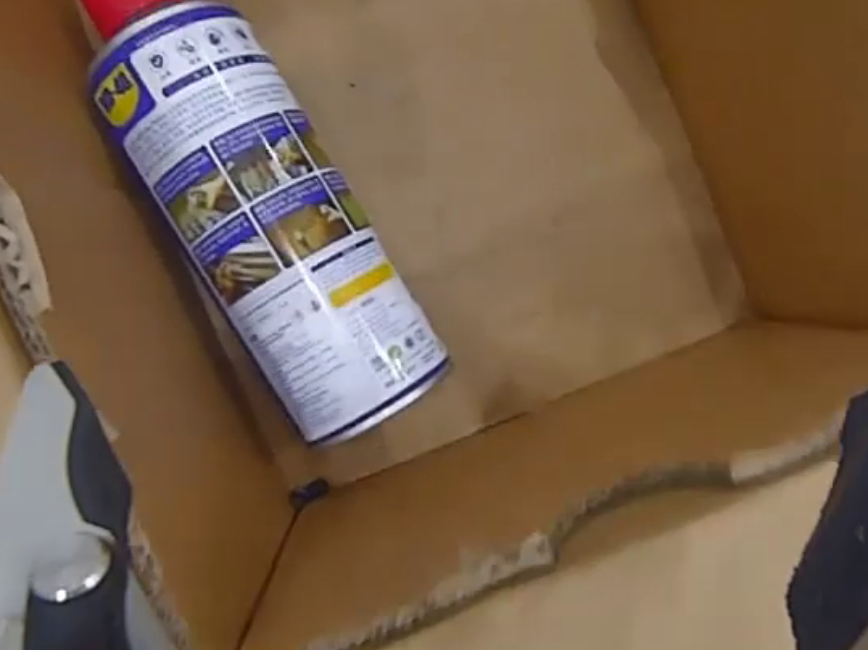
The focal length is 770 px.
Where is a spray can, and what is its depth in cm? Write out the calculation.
Location: (192, 95)
Endpoints: (172, 227), (316, 136)
Size in the image = sqrt((316 - 172)^2 + (227 - 136)^2) = 170 px
Real size: about 5.8 cm
Distance from the camera = focal length * real size / size in the image = 770 * 5.8 / 170 = 26.3 cm
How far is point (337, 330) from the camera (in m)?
0.260
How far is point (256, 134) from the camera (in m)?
0.257
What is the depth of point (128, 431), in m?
0.197
